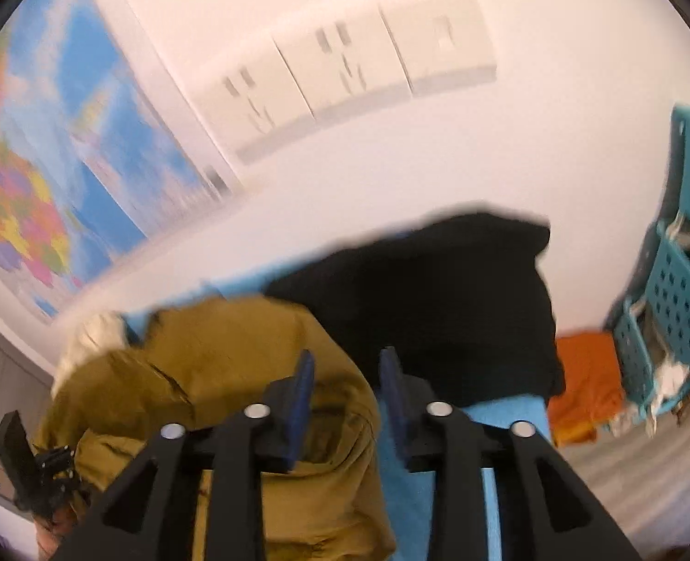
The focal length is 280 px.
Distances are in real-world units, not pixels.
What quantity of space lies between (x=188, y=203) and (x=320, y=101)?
18.1 centimetres

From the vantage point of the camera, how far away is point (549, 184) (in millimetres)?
246

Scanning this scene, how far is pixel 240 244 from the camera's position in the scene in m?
0.316

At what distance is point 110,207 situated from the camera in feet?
0.874

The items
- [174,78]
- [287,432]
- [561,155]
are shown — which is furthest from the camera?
[561,155]

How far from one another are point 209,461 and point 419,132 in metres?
0.270

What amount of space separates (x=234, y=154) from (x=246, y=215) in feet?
0.236

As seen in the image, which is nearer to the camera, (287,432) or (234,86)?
(287,432)

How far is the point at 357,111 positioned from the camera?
0.215 m

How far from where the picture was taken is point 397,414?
0.266ft

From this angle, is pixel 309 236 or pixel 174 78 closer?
pixel 174 78

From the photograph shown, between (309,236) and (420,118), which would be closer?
(420,118)

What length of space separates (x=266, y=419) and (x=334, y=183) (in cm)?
23.6

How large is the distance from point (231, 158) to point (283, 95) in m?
0.081

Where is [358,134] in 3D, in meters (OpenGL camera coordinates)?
(0.012, 0.131, -0.231)

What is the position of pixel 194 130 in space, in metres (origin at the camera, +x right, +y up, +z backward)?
(-0.145, 0.146, -0.219)

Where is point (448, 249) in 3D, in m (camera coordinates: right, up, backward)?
(0.090, 0.027, -0.233)

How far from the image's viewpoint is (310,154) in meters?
0.245

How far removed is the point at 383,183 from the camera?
26.4 centimetres

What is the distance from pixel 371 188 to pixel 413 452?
0.246 meters

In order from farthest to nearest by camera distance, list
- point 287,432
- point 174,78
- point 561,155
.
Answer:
point 561,155 → point 174,78 → point 287,432

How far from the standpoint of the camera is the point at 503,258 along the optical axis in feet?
0.739

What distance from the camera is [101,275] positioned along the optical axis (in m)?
0.347
